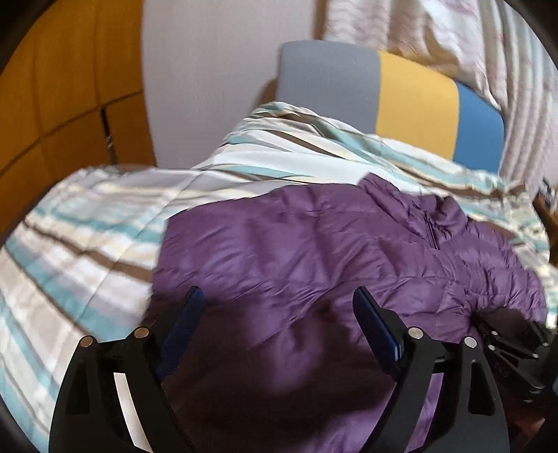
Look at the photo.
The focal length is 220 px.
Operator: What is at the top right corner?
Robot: It is a pale, sheer patterned curtain.
Operator: Need the closer of the jacket located at (314, 251) and pixel (172, 112) to the camera.
Robot: the jacket located at (314, 251)
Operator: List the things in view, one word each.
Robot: Garment, bed, bedding, headboard, curtain, gripper, cabinet
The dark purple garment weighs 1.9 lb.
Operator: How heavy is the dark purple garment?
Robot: 1.9 lb
Operator: Which of pixel (278, 317) and pixel (292, 394) is the camera farther from?
Robot: pixel (278, 317)
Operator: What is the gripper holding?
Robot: Nothing clearly in its grasp
Operator: From the camera's point of view, which is nearer: pixel (266, 101) or pixel (442, 198)?
Robot: pixel (442, 198)
